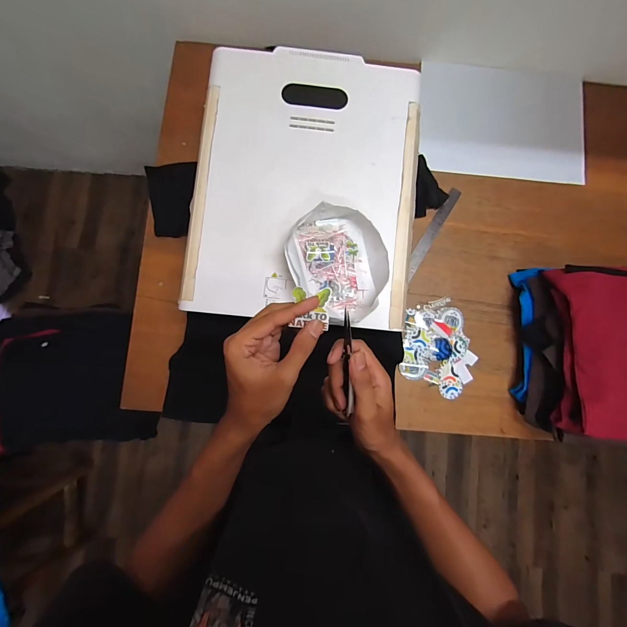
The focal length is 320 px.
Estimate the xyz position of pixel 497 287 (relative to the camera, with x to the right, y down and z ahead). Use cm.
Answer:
(43.4, -6.0, 74.4)

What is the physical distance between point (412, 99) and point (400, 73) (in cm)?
5.6

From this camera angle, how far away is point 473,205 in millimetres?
754

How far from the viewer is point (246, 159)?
1.911 feet

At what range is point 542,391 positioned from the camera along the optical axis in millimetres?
651

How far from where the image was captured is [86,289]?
150.4 cm

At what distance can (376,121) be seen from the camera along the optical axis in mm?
592

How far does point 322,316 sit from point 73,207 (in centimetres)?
180.4

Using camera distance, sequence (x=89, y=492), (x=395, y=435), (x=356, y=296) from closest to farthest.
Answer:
(x=395, y=435) < (x=356, y=296) < (x=89, y=492)

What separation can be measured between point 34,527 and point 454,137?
76.70 inches

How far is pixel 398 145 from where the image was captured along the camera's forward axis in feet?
1.932

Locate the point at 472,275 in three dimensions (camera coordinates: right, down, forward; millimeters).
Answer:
(375, -90, 746)

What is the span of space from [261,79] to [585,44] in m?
1.014

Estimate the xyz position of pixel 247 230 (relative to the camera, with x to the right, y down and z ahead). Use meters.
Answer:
(-0.119, -0.150, 0.572)

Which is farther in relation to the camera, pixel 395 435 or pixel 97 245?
pixel 97 245

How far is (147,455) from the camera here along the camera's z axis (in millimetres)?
1408

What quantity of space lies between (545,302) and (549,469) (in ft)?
4.168

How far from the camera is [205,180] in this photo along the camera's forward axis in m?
0.575

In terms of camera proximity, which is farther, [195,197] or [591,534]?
[591,534]

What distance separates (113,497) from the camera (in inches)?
54.80

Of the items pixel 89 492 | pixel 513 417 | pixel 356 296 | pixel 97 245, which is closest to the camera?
pixel 356 296

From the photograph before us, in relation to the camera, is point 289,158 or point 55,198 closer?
point 289,158

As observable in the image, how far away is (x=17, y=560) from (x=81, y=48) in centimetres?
204.3
